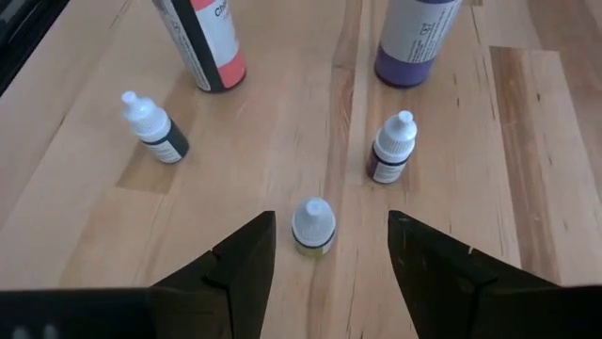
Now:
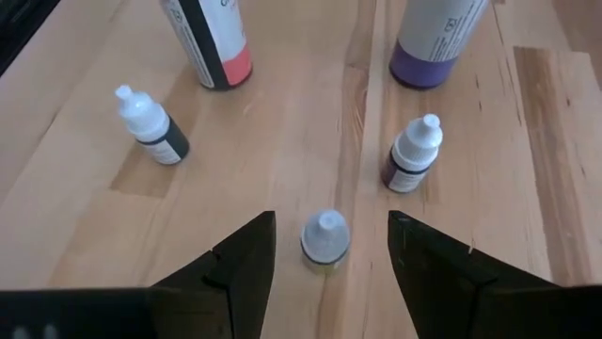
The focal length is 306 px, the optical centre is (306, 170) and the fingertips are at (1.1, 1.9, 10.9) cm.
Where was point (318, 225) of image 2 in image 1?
[306, 211]
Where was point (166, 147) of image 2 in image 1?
[168, 147]
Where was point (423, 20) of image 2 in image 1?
[401, 25]
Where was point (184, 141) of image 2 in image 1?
[184, 141]
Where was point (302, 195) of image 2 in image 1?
[294, 188]
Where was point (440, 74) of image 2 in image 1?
[420, 74]
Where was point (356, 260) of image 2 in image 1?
[343, 245]
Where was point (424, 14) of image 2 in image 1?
[402, 20]
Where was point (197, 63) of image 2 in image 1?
[194, 69]
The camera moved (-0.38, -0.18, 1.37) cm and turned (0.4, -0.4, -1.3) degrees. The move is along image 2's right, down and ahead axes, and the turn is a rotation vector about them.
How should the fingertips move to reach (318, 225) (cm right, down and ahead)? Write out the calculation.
In image 1: (306, 211)
Lens distortion: small
With the camera's turn undone = (306, 211) rotated by (-0.4, 0.4, 1.3) degrees = (307, 213)
Parallax in y = 213 - 225 = -12 px
Pixels from centre = 213 - 170 = 43 px
Depth = (focal length * move down - pixels from centre * move ahead) / parallax = (306 * (-0.18) - 43 * 1.37) / (-12) = (-55.08 - 58.91) / (-12) = -113.99 / (-12) = 9.5 cm
Right of the camera = (x - centre x) * depth / focal length = (318 - 306) * 9.5 / 306 = 0.4 cm
Down from the camera = (y - centre y) * depth / focal length = (225 - 170) * 9.5 / 306 = 1.7 cm
Offset = (right, down, depth) - fingertips = (0.4, 1.7, 9.5) - (1.1, 1.9, 10.9) = (-0.7, -0.2, -1.4) cm
Is that point where the fingertips would close? yes
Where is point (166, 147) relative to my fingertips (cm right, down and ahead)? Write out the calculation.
In image 1: (168, 147)
Lens distortion: small
With the camera's turn undone = (168, 147) rotated by (-0.4, 0.4, 1.3) degrees = (171, 146)
Parallax in x = 171 - 166 = 5 px, too small to triangulate
Estimated depth: about 14.6 cm
Right of the camera = (x - centre x) * depth / focal length = (166 - 306) * 14.6 / 306 = -6.7 cm
Down from the camera = (y - centre y) * depth / focal length = (147 - 170) * 14.6 / 306 = -1.1 cm
Offset = (right, down, depth) - fingertips = (-6.7, -1.1, 14.6) - (1.1, 1.9, 10.9) = (-7.8, -3.0, 3.7) cm
Is that point where the fingertips would close? no
